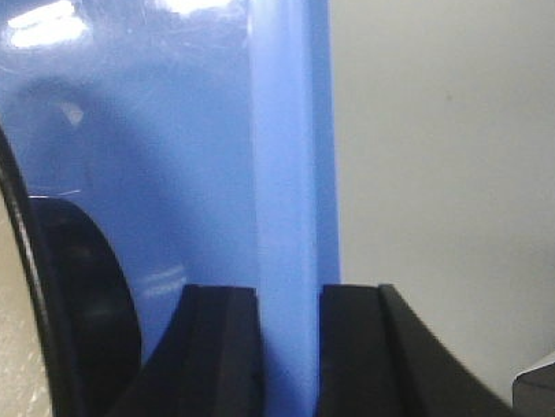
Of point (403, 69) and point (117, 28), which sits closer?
point (117, 28)

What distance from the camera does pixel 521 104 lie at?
93.9cm

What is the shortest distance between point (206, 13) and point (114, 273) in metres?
0.092

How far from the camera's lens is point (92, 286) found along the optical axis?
0.700 feet

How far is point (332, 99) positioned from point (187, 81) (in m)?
0.057

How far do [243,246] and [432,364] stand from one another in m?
0.089

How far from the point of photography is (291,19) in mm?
124

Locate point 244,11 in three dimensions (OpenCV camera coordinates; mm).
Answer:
(-8, -47, 160)

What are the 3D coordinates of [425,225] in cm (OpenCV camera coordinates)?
(26.3, 3.0, 120.2)

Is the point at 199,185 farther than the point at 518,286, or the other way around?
the point at 518,286

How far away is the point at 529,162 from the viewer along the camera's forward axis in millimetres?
934

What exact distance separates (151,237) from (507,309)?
1090mm

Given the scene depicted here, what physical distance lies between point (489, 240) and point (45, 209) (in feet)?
2.863

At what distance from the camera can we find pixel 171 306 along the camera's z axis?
7.85 inches

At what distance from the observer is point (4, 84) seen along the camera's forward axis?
0.825ft

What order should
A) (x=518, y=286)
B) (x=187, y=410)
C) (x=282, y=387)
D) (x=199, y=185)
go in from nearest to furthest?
(x=187, y=410)
(x=282, y=387)
(x=199, y=185)
(x=518, y=286)

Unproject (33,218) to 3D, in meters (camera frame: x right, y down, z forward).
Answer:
(-0.048, 0.002, 0.136)

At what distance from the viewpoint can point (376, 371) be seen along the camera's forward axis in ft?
0.310

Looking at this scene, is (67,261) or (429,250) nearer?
(67,261)

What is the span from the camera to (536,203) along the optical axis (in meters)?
1.056

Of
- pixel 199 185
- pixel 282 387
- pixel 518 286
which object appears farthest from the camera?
pixel 518 286

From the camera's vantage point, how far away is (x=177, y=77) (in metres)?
0.178

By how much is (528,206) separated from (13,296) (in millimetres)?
920
